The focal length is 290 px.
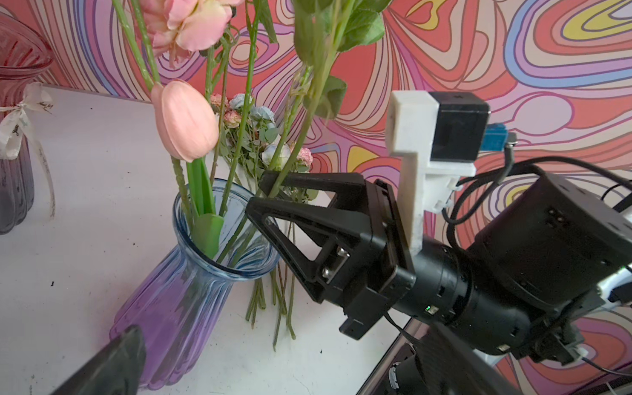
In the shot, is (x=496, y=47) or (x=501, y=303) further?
(x=496, y=47)

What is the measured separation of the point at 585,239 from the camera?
172 millimetres

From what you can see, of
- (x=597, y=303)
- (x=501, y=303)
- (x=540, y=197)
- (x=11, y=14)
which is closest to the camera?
(x=540, y=197)

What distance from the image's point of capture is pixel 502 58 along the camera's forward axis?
0.69 meters

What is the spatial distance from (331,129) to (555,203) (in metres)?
0.80

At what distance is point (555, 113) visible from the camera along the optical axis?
2.139 feet

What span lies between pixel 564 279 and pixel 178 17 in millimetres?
260

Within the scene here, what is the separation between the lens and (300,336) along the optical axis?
1.608ft

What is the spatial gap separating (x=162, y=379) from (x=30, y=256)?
210 millimetres

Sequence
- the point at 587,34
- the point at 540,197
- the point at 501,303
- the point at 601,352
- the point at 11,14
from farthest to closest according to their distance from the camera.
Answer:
1. the point at 601,352
2. the point at 587,34
3. the point at 11,14
4. the point at 501,303
5. the point at 540,197

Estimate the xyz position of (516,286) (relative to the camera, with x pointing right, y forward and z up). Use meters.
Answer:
(0.124, 0.198, -0.051)

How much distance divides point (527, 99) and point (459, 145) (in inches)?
26.13

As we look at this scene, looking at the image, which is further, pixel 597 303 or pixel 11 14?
pixel 11 14

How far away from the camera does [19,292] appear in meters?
0.28

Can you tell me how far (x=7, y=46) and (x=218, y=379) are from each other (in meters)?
0.41

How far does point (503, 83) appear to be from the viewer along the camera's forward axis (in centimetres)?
69.2

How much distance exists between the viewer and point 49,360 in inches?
10.58

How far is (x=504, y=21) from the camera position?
2.231ft

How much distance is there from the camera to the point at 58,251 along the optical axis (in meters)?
0.33

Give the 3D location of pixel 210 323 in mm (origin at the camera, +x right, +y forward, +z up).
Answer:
(-106, 281, -116)

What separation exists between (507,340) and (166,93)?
26.9 centimetres

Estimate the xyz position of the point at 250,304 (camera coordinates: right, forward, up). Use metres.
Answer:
(-0.108, 0.463, -0.160)

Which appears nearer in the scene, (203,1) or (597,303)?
(203,1)
